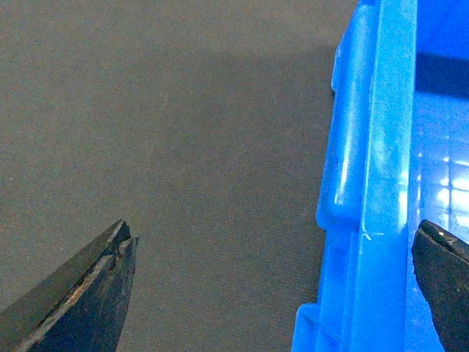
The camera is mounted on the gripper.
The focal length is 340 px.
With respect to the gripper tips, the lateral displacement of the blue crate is 4.0 cm right.
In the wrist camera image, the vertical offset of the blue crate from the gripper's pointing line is 2.1 cm up.
